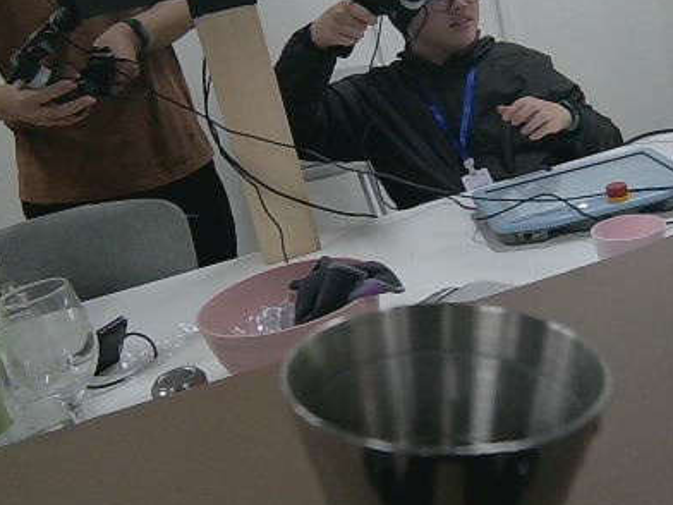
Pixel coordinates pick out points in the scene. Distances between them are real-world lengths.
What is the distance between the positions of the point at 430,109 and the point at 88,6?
0.692 metres

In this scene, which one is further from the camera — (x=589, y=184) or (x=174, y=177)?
(x=174, y=177)

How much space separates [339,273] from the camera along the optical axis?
31.24 inches

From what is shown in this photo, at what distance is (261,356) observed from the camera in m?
0.761

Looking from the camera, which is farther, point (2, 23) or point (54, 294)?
point (2, 23)

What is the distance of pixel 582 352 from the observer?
0.160 m

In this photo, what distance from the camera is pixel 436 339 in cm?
18.1

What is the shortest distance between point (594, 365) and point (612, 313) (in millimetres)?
479

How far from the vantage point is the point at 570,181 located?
1209 mm

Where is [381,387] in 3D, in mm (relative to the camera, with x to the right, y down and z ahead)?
(10, 30, 182)

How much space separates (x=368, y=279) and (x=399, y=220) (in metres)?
0.555

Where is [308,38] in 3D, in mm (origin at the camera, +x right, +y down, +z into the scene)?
(-51, -383, 1418)

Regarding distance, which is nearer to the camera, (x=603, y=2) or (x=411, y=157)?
(x=411, y=157)

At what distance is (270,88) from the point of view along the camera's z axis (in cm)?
121.2

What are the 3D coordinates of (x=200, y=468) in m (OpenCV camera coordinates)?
(-0.091, 0.144, 0.548)

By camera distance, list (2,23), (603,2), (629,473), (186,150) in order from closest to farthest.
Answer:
1. (629,473)
2. (2,23)
3. (186,150)
4. (603,2)

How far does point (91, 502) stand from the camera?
543 mm

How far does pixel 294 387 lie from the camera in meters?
0.167

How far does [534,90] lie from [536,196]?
495 mm

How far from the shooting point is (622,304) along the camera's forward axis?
619 mm

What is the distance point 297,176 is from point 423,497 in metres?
1.128

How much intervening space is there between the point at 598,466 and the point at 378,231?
2.914 ft

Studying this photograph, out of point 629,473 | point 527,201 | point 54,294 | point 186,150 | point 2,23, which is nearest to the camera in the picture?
point 629,473
